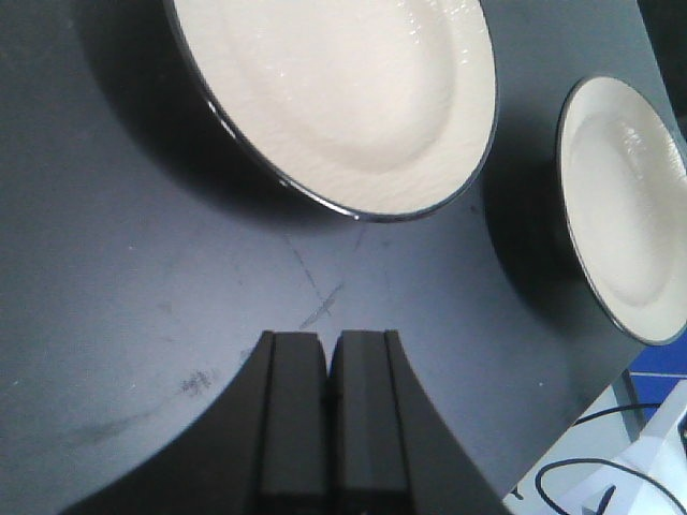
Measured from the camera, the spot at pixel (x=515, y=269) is 0.415 m away.
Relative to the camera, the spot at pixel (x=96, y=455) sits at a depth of 0.229 m.
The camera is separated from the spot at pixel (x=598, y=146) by 0.447 m.
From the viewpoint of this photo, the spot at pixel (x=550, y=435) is 0.401 m away.
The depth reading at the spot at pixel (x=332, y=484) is 0.073 m.
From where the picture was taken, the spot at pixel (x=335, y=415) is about 0.086 m away.
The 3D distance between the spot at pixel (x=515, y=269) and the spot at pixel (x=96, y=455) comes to 0.315 m.
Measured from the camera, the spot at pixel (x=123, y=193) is 0.257 m away.
